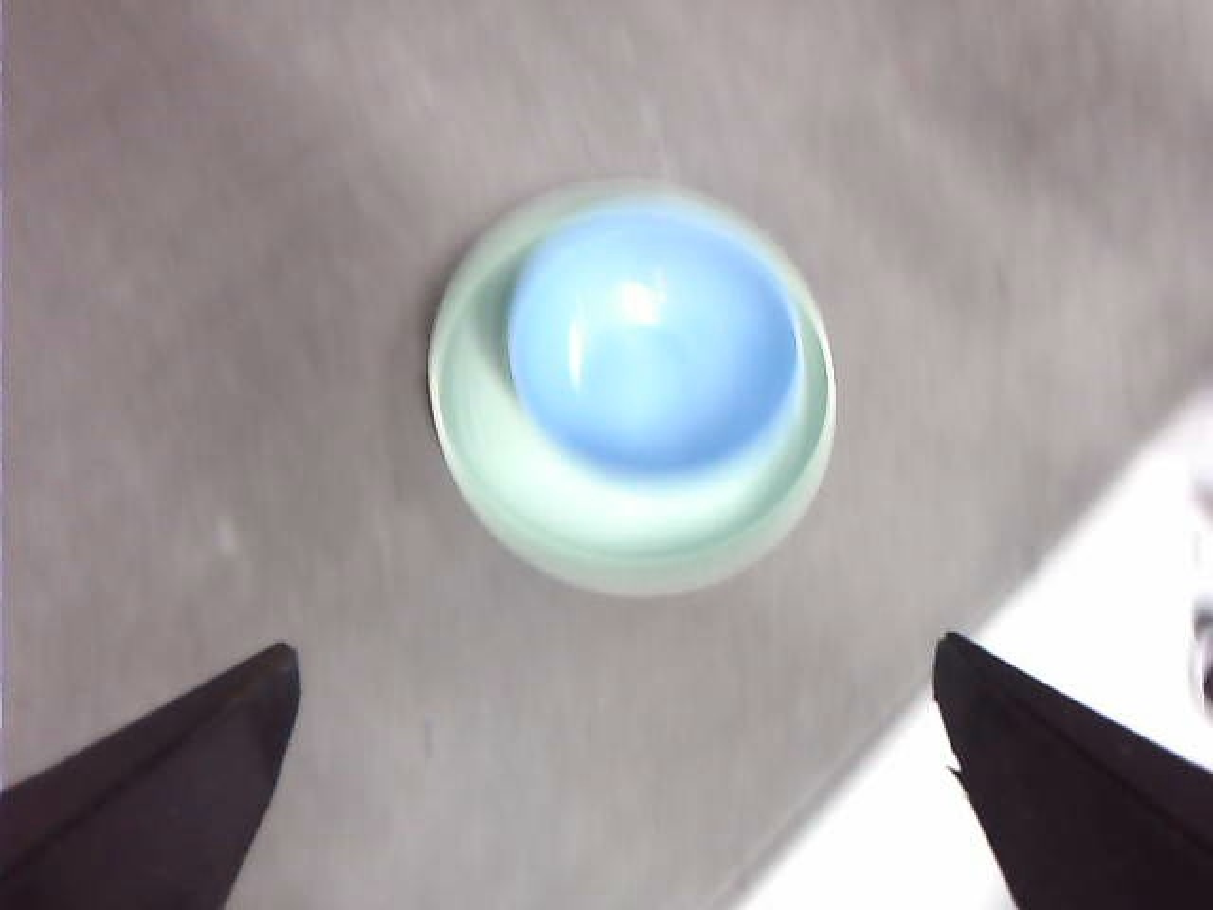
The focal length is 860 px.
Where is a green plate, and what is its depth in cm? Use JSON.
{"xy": [613, 535], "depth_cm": 42.2}
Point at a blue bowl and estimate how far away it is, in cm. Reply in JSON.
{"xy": [654, 336], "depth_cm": 44.2}
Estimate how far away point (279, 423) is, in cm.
41.9
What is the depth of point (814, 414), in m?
0.444
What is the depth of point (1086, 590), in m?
0.451
